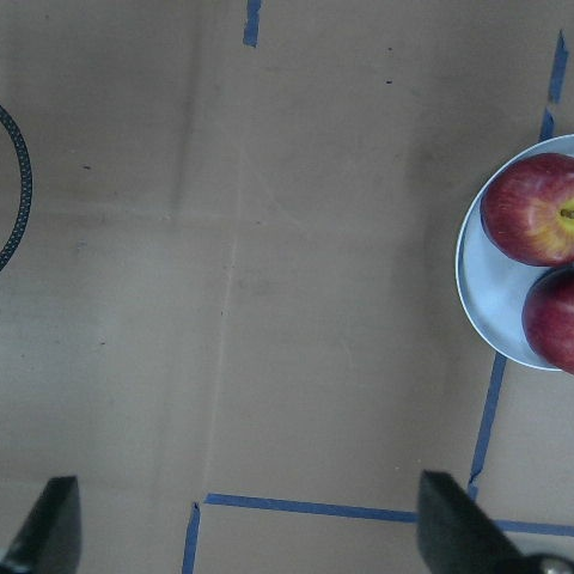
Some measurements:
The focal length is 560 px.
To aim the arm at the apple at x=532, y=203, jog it 0.21 meters right and 0.09 meters up.
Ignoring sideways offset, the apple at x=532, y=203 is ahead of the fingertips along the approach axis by 0.22 meters.
